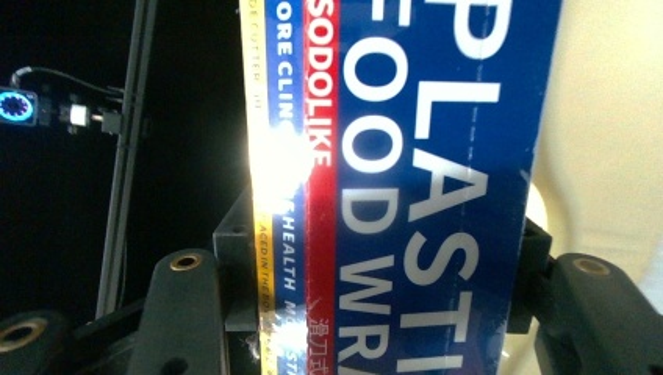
### If I'm looking through this camera, how far away is the spot at (415,241)?
roughly 6.9 cm

### Judging from the image, how far is the box seen at (422,157) from the spot at (155,153)?
roughly 84.8 cm

### How much more distant from the viewpoint is the spot at (155,153) than the box seen at (422,157)?
roughly 72.9 cm

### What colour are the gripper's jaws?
The gripper's jaws are black.

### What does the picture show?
A robot gripper holds a mostly blue box with printed lettering, with a dark background on the left and a pale surface on the right.

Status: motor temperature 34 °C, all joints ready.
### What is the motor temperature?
The motor temperature is 34 °C.

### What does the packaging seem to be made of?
Printed cardboard

